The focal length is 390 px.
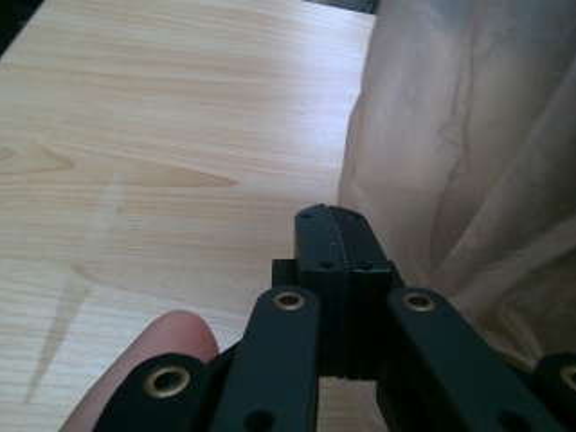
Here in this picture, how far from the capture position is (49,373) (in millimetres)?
127

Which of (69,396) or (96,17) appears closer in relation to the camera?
(69,396)

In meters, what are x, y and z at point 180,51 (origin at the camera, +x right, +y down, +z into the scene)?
(-0.066, -0.101, 0.240)

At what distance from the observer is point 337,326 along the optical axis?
82mm

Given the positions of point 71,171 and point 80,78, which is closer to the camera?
point 71,171

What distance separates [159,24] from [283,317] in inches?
9.73

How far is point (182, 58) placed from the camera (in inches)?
9.28

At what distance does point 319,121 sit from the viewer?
226 millimetres

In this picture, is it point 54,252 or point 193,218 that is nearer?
point 54,252

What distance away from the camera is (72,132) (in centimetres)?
18.6

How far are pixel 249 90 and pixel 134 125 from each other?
0.228ft

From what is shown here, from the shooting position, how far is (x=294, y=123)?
0.220 m

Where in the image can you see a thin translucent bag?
(524, 153)

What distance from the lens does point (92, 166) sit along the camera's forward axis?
177 mm

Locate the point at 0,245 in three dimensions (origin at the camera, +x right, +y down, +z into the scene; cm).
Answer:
(-10.8, 1.1, 14.8)

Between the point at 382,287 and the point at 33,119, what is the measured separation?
0.187m

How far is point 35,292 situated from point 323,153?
14.4 cm

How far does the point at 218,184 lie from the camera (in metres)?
0.185
